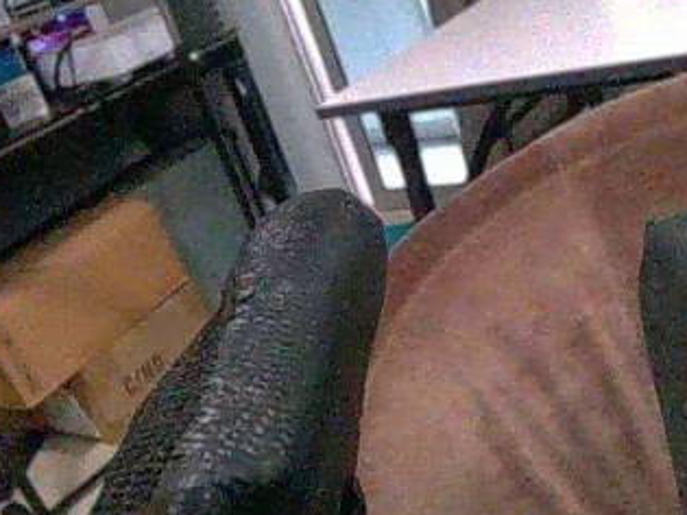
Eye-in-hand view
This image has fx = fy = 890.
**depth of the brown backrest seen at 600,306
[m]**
roughly 0.679 meters

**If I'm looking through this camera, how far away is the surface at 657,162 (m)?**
roughly 0.677 meters

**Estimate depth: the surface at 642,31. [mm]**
roughly 909 millimeters

